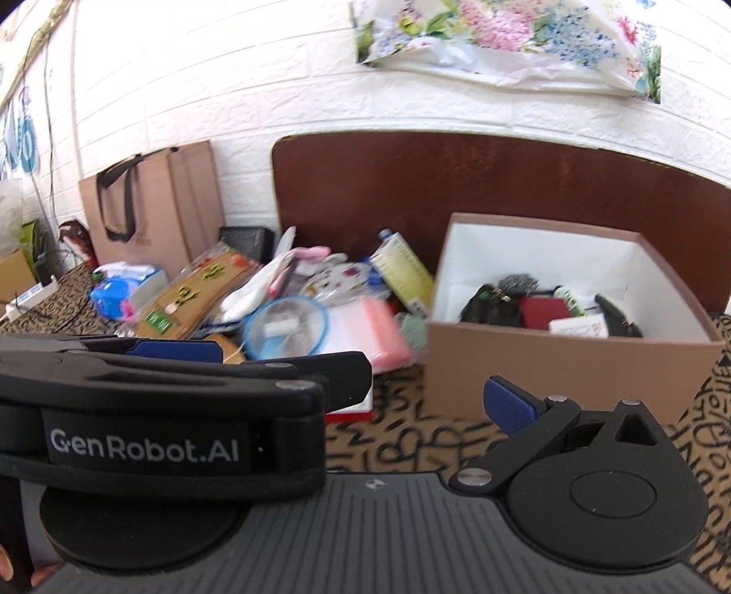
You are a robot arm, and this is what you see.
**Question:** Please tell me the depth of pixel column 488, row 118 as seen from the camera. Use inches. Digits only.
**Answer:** 16.8

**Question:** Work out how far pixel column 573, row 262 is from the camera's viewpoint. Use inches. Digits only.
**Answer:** 18.0

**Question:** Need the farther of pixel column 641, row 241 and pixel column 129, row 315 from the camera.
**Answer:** pixel column 129, row 315

